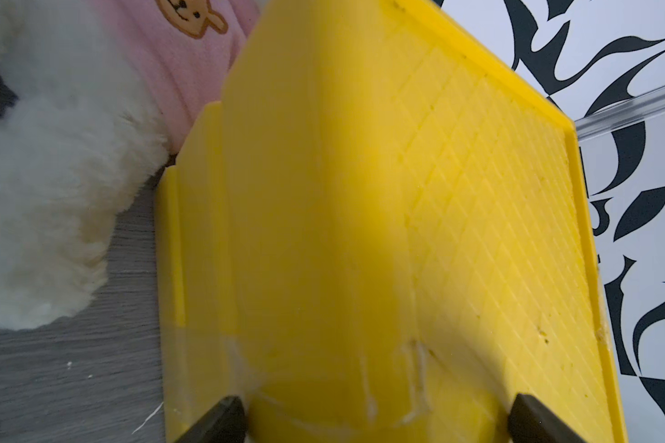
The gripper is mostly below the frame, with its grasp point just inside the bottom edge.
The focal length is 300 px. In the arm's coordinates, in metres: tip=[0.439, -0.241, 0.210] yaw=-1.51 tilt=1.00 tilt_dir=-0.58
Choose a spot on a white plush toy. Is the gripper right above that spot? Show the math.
White plush toy: at (22, 216)
Going straight down, the gripper lands at: (372, 414)
Offset right in the picture ≈ -0.098 m
Offset up in the picture ≈ 0.068 m
Picture right, in the arm's axes = (cos(yaw), sin(yaw)) = (cos(-1.51), sin(-1.51)) = (0.061, -0.998)
Picture up, in the arm's axes = (-sin(yaw), cos(yaw)) = (0.998, 0.061)
Move = offset right × picture right + offset up × picture up = -0.098 × (0.061, -0.998) + 0.068 × (0.998, 0.061) = (0.062, 0.102) m
Goal = tip + move = (0.439, -0.241) + (0.062, 0.102) = (0.501, -0.139) m
Distance to move = √(0.062² + 0.102²) = 0.119 m
Lined up (within 0.02 m)? 0.119 ≥ 0.02, so no
